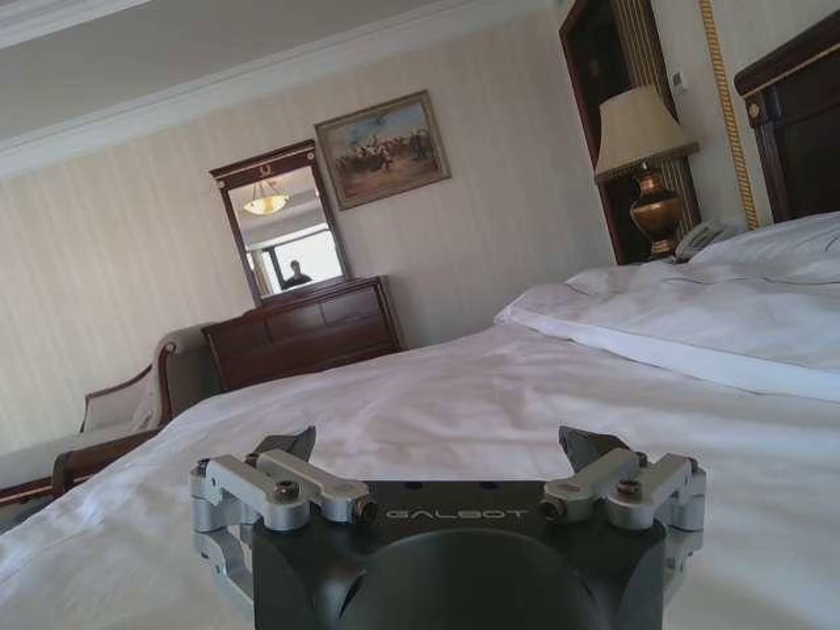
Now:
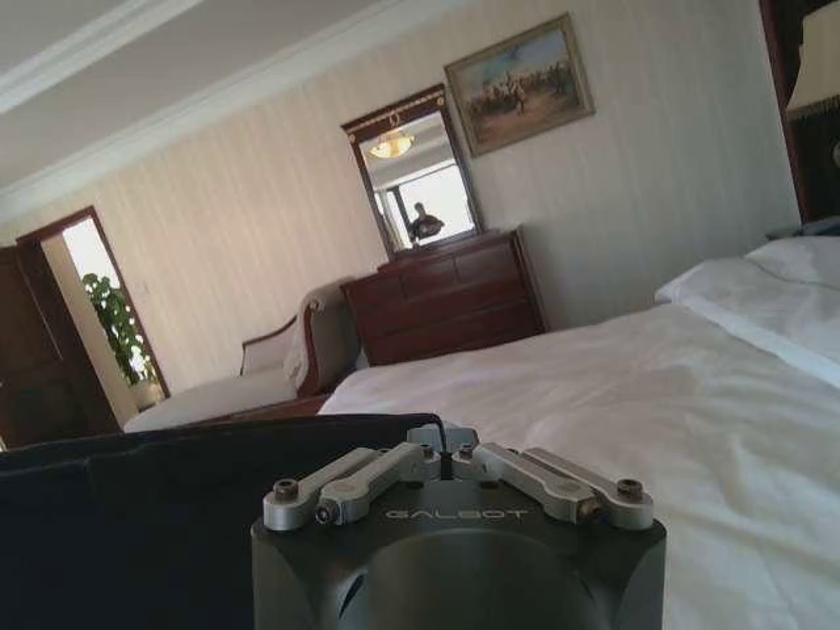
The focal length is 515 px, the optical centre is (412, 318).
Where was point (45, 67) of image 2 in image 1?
out of view
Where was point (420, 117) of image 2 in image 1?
[291, 170]
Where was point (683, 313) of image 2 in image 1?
[511, 326]
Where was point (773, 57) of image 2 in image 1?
[589, 143]
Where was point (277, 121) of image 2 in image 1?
[141, 162]
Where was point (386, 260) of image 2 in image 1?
[253, 306]
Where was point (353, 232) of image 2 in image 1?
[219, 278]
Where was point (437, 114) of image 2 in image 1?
[308, 169]
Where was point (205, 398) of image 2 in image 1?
[32, 457]
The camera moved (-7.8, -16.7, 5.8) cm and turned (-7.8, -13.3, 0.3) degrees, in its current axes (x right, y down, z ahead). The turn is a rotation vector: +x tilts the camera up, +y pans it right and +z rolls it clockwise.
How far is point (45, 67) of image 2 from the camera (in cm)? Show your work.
Same point in image 1: out of view, so can't triangulate
Depth by eye ≈ 282.5 cm
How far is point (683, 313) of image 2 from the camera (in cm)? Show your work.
Same point in image 1: (511, 326)
Lens distortion: small
Without the rotation = (511, 326) rotated by (7.8, 13.3, -0.3) degrees = (645, 252)
Disparity in y = 252 − 313 = -61 px
Pixels from centre = 252 − 318 = -66 px
Depth = (focal length × move down − pixels from centre × move ahead) ÷ disparity = (515 × (-16.7) − (-66) × 5.8) ÷ (-61) = (-8600.5 − (-382.8)) ÷ (-61) = -8217.7 ÷ (-61) = 134.7 cm
